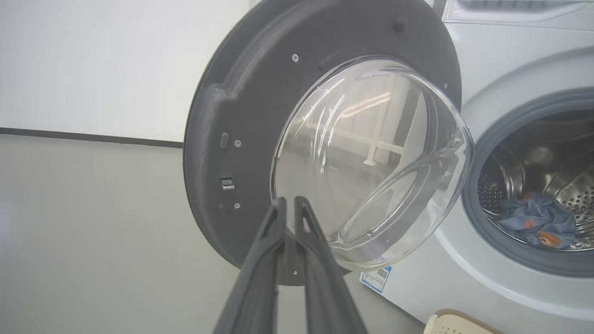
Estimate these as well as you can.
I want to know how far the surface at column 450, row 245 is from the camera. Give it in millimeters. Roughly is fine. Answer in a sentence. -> Relative to the camera, the surface at column 450, row 245 sits at a depth of 539 mm.
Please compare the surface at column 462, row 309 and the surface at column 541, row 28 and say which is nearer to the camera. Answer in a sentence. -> Comparing how far the surface at column 462, row 309 and the surface at column 541, row 28 are from the camera, the nearer is the surface at column 541, row 28.
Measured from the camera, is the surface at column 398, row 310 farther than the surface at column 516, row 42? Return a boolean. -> True
